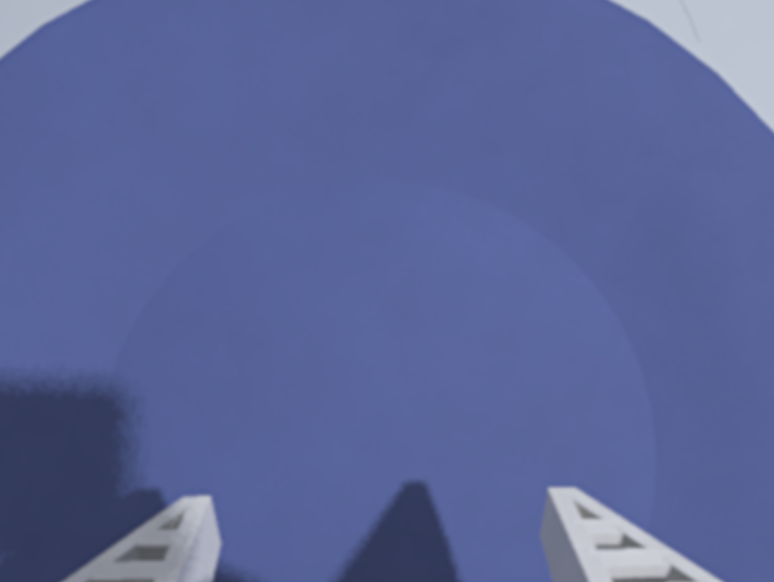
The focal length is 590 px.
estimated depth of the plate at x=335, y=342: 16 cm
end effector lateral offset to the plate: 1 cm to the left
